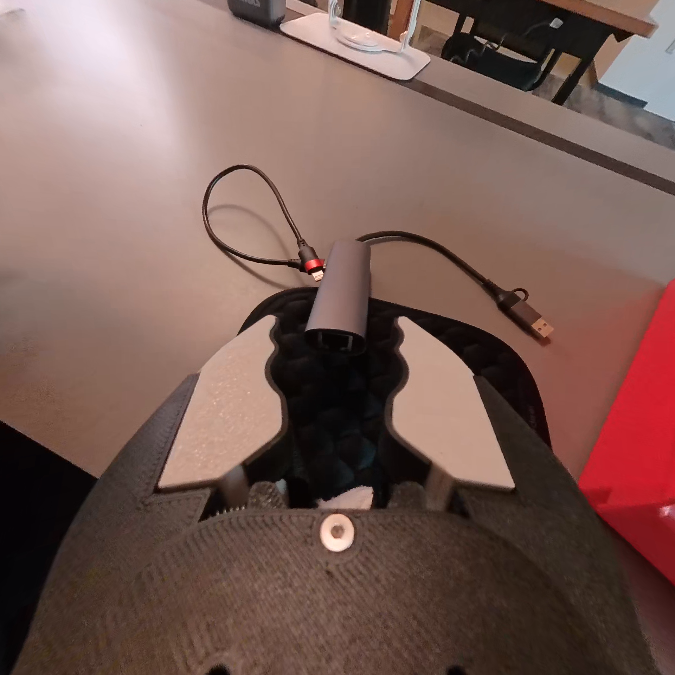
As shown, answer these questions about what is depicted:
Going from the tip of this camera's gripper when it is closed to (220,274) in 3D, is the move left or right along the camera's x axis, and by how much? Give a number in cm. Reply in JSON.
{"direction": "left", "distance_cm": 8.0}

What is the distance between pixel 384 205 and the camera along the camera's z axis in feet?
0.869

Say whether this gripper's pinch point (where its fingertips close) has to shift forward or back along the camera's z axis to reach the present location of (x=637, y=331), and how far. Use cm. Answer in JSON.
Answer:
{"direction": "forward", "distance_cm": 9.0}

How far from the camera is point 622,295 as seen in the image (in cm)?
25.7

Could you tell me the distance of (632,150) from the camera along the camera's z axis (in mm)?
449

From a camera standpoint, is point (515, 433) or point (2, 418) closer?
point (515, 433)

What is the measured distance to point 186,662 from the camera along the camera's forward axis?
0.037 meters

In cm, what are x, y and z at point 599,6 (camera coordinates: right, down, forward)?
(93.4, -117.8, 100.9)

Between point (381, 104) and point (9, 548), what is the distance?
1.705 ft

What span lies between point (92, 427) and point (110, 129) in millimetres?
270

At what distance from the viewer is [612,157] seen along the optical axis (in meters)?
0.420

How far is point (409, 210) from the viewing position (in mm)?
268

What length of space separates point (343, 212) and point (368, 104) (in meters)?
0.231

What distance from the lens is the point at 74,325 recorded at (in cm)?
15.9

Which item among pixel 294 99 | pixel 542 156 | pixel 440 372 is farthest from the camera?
pixel 542 156

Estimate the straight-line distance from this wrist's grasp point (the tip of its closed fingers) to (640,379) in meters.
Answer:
0.207

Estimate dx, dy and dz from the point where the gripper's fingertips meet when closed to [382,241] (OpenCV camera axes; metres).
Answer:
(0.038, -0.073, 0.094)

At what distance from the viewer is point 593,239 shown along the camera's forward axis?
0.973 ft

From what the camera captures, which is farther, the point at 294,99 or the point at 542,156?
the point at 542,156

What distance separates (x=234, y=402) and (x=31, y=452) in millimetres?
132

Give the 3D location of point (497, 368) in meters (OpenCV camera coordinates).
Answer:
(0.096, 0.019, 0.169)

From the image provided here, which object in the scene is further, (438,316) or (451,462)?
(438,316)

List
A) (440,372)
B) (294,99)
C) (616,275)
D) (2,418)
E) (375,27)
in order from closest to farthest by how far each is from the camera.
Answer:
1. (440,372)
2. (2,418)
3. (616,275)
4. (294,99)
5. (375,27)

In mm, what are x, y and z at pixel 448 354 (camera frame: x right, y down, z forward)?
(40, 6, 102)

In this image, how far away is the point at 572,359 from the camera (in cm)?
20.9

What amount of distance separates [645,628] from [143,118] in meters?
0.494

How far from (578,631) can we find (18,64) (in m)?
0.523
